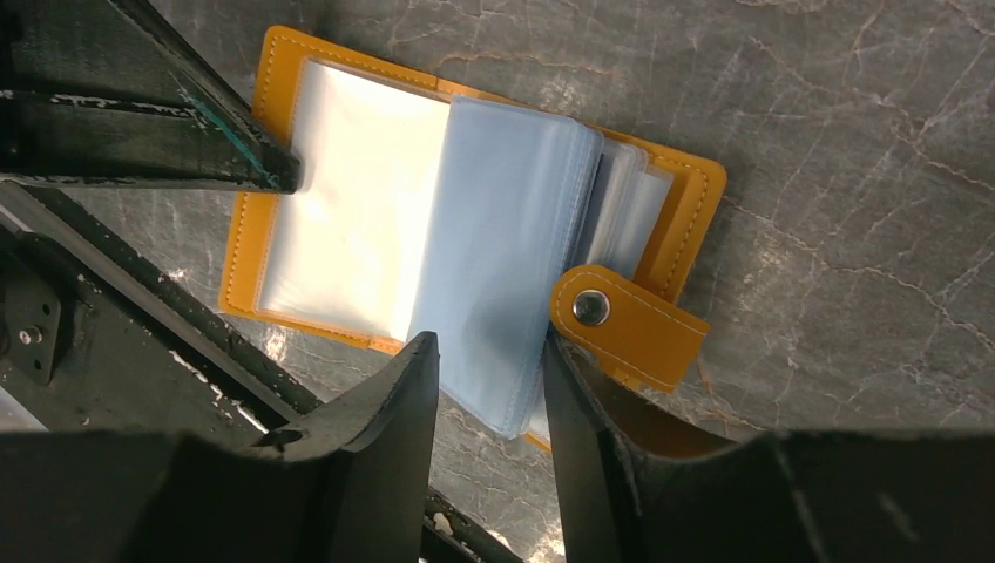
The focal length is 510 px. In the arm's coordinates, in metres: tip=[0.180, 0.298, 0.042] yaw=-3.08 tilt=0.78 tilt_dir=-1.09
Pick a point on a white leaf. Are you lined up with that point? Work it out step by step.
White leaf: at (353, 199)
Going straight down, the gripper lands at: (497, 337)
Offset right in the image ≈ -0.061 m
Offset up in the image ≈ 0.040 m
Image right, in the arm's axes = (cos(yaw), sin(yaw)) = (cos(-3.08), sin(-3.08)) = (-0.998, -0.062)
Image up, in the arm's axes = (-sin(yaw), cos(yaw)) = (0.062, -0.998)
Move = offset right × image right + offset up × image up = -0.061 × (-0.998, -0.062) + 0.040 × (0.062, -0.998) = (0.063, -0.036) m
Goal = tip + move = (0.180, 0.298) + (0.063, -0.036) = (0.243, 0.262) m
Distance to move = √(0.063² + (-0.036)²) = 0.073 m
Lined up (within 0.02 m)? 0.073 ≥ 0.02, so no
